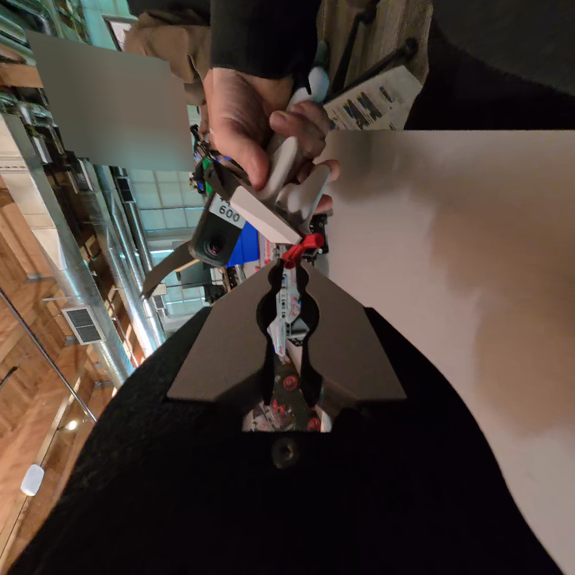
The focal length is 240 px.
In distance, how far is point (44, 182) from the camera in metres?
2.83

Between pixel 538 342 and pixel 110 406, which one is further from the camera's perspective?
pixel 538 342

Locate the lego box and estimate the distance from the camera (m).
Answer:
(286, 389), 0.482 m

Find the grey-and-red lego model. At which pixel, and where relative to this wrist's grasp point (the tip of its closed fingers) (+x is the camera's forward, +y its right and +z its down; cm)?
(284,311), offset (15.0, -0.3, 4.4)

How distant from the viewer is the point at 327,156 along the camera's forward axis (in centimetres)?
27.7

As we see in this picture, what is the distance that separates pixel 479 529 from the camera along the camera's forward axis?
41mm

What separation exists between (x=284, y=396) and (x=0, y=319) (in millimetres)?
4115

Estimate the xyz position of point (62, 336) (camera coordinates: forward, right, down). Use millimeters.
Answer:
(4104, -3829, 838)

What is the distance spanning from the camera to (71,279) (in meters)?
3.22

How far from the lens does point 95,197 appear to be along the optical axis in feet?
15.42

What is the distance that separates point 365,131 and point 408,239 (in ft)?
0.35

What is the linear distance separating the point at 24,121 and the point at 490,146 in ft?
14.81

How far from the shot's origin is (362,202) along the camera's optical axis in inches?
9.01

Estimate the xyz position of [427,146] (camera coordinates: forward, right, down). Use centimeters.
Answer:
(15.6, 9.1, -9.1)

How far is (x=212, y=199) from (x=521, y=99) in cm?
23.6

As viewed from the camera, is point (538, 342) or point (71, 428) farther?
point (71, 428)

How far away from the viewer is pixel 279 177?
0.494ft

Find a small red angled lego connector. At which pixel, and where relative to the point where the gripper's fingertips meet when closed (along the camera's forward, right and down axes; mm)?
[300, 249], offset (-17, 7, -7)

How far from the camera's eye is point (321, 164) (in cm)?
17.4

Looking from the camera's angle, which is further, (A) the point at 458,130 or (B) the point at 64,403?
(B) the point at 64,403
